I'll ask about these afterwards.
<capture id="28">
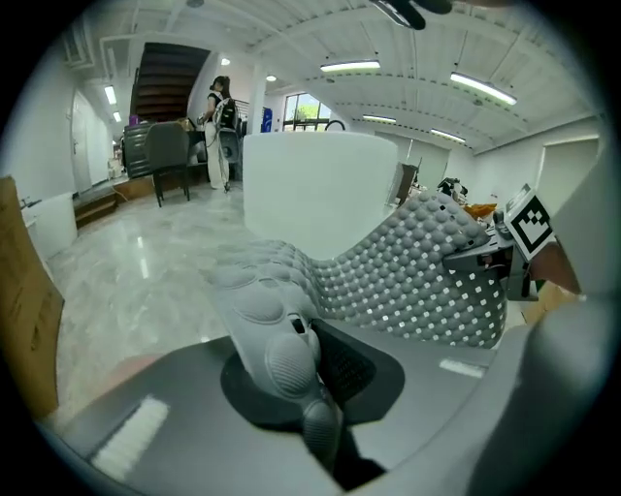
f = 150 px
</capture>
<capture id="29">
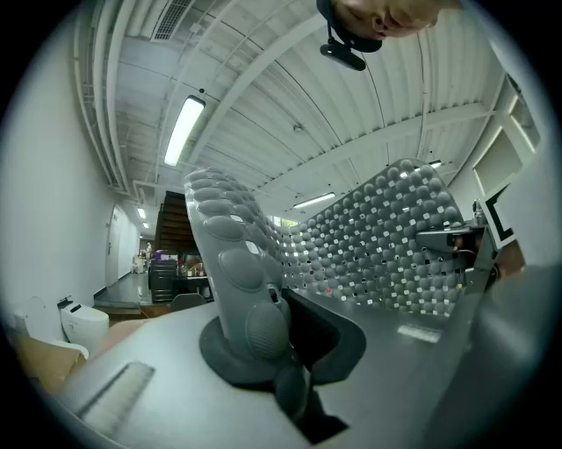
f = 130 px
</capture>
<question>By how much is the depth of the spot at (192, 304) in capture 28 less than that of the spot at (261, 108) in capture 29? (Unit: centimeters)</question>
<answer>82.5</answer>
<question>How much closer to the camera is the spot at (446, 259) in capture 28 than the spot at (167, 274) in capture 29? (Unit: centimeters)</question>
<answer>180.7</answer>
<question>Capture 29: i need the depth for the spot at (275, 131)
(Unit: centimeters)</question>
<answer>159.5</answer>
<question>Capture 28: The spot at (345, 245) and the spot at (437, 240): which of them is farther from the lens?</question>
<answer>spot at (345, 245)</answer>
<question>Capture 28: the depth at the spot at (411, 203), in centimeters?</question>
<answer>26.6</answer>
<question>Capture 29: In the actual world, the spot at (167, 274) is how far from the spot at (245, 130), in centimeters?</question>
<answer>285.7</answer>
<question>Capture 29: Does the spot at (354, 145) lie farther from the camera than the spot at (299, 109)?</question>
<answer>Yes</answer>
